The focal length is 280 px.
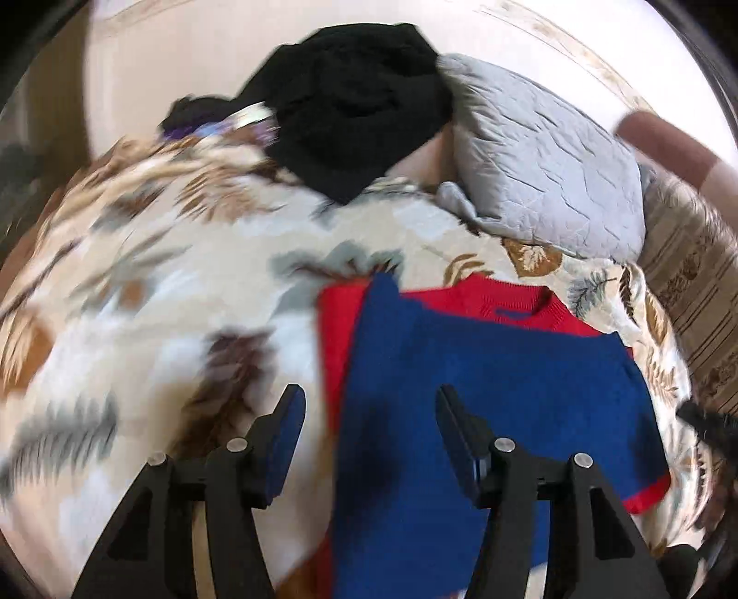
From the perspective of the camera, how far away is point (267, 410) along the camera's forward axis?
18.1 centimetres

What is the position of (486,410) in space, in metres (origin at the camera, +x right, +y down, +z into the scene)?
(0.089, 0.070, 0.193)

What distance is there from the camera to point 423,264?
0.329m

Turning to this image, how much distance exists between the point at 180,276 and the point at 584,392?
1.377ft

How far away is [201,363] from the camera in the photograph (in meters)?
0.179

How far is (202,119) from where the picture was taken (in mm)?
449

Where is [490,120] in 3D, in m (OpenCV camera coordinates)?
(0.196, -0.319, 0.344)

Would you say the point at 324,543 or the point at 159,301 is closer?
the point at 324,543

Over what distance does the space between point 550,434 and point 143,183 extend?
0.636 metres

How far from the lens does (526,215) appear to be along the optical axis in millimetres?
368

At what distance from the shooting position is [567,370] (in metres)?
0.238

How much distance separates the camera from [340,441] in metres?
0.157

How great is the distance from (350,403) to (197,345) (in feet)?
0.401

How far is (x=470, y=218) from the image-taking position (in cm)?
39.8

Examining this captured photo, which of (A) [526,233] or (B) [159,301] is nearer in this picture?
(B) [159,301]

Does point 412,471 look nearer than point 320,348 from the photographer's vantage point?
Yes

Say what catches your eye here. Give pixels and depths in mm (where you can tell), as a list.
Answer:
- grey quilted pillow [549, 166]: 362 mm
- striped headboard [692, 295]
- leaf-print blanket [152, 295]: 210 mm

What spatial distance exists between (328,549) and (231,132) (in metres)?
0.596
